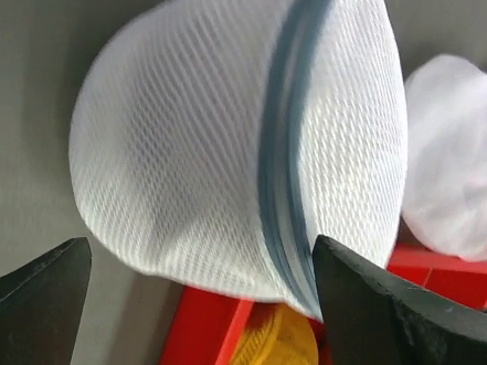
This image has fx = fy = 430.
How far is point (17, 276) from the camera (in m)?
0.107
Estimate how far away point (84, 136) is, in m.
0.207
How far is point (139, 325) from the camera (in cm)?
34.6
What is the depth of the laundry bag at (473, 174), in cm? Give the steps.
Real size ~ 18.1 cm
Endpoints: (472, 260), (475, 66)
Apparent size = sqrt((475 - 472)**2 + (260 - 66)**2) = 194 px
Distance = focal length * real size / apparent size = 430 * 18.1 / 194 = 40.1 cm
